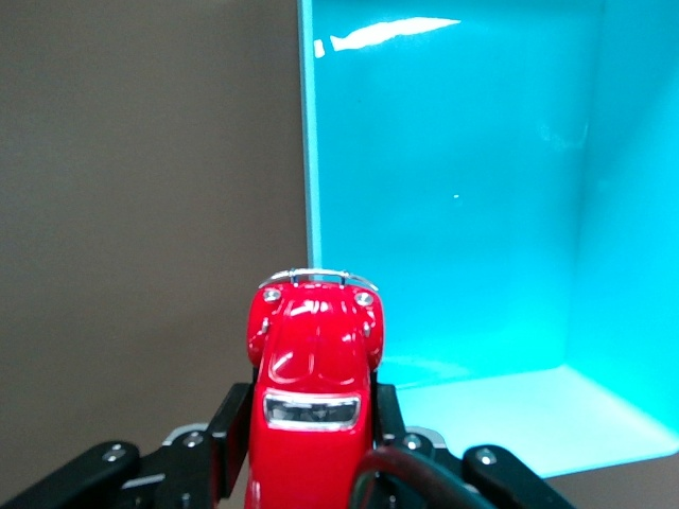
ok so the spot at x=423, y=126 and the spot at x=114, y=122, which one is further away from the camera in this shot I'd go with the spot at x=423, y=126.
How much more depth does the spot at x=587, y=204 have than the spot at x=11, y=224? Close to 8 centimeters.
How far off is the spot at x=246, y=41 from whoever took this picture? It's about 25 centimeters away.
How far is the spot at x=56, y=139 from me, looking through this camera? Estimated at 24 centimeters.
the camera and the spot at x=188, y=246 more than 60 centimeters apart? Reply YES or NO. NO.
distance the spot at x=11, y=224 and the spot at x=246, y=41 Estimated: 18 centimeters.
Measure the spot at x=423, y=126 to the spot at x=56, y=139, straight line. 23 centimeters
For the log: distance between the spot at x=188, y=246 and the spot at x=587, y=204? ~30 centimeters
